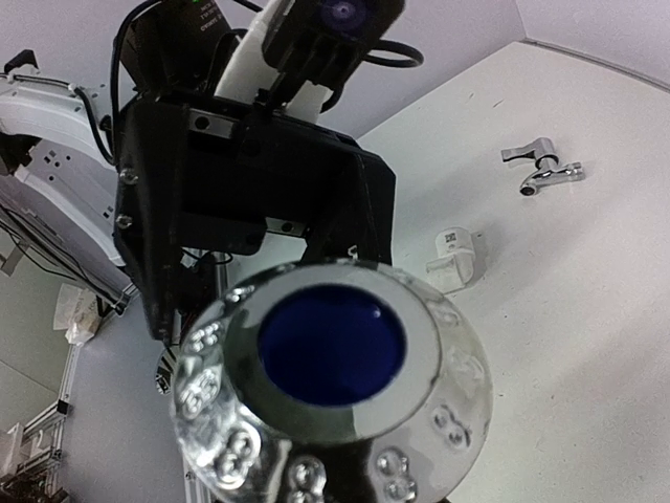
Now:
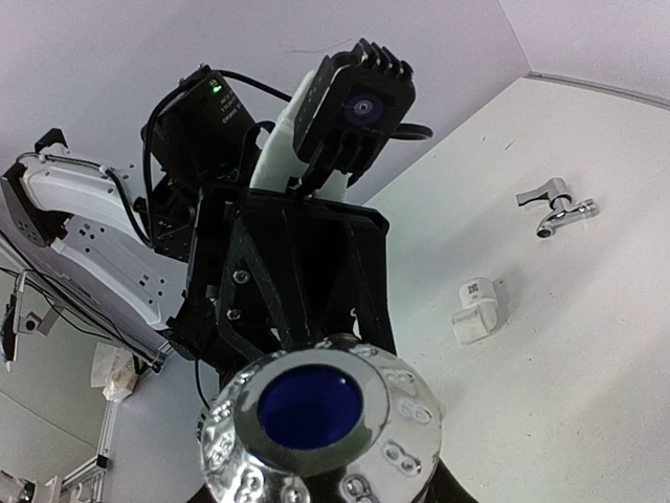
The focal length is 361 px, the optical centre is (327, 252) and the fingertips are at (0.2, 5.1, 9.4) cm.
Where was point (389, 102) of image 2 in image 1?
[373, 8]
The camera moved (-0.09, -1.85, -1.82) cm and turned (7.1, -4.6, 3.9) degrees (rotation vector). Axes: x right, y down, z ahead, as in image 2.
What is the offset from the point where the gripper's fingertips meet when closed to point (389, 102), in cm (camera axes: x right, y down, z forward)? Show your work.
In image 1: (373, 8)
Lens distortion: too large to triangulate
Depth ~ 13.1 cm
Right of the camera ~ 2.4 cm
Down from the camera ~ -5.8 cm
From the fingertips = (right, down, depth) - fingertips = (2.4, -5.8, 13.1) - (0.2, 5.1, 9.4) = (2.2, -10.9, 3.7) cm
Between the fingers? no
